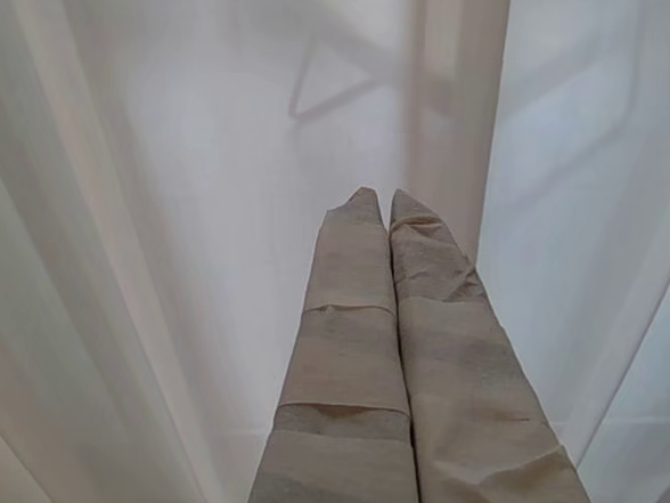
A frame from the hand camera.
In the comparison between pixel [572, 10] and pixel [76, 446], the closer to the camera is pixel [572, 10].
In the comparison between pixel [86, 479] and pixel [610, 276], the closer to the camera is pixel [610, 276].
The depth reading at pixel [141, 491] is 96.4 cm.
